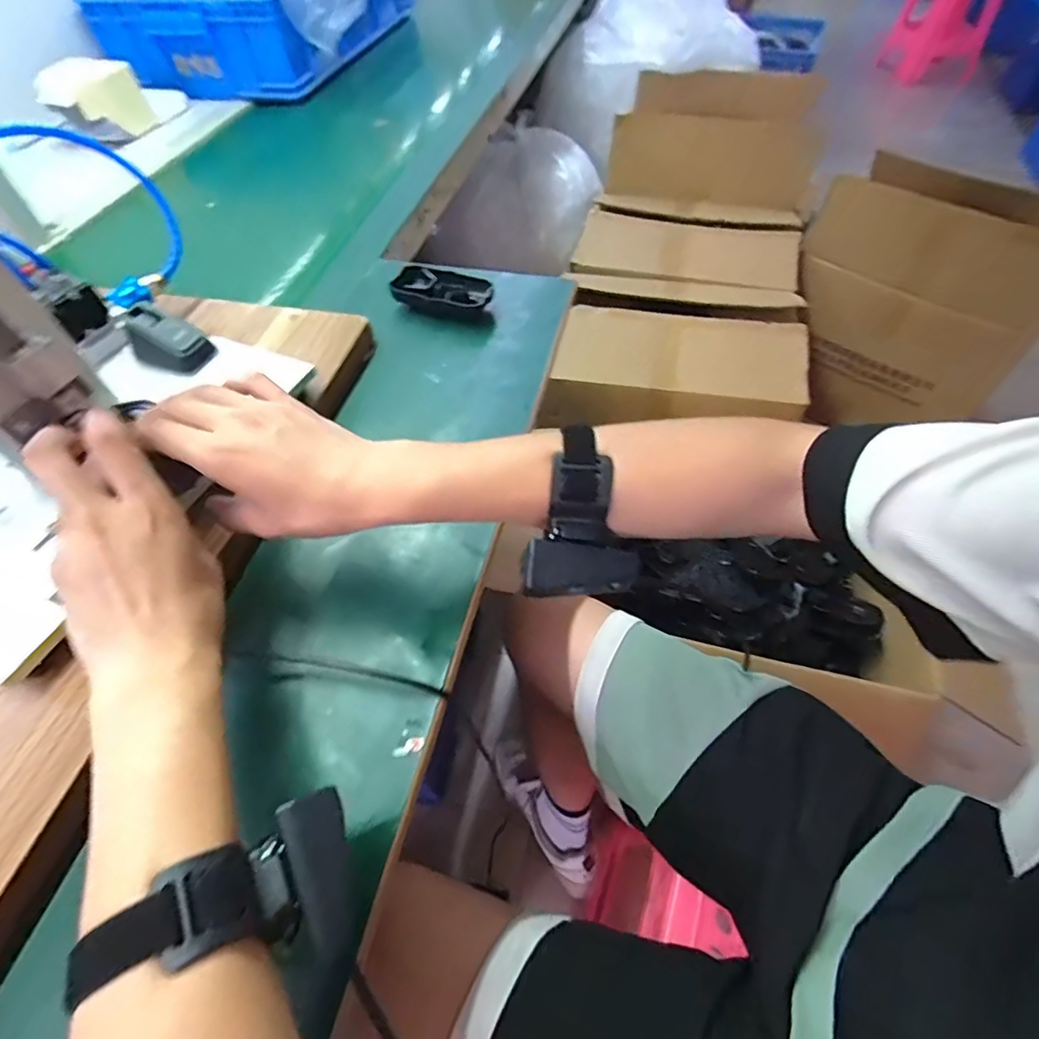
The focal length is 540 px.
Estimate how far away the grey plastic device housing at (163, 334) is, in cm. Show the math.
Edge pixels: (123, 314), (211, 358)
Real span ≈ 8.7 cm
Span in pixels = √((211 - 123)² + (358 - 314)²) = 98 px
Depth = focal length × real span / span in pixels = 540 × 8.7 / 98 = 47.9 cm
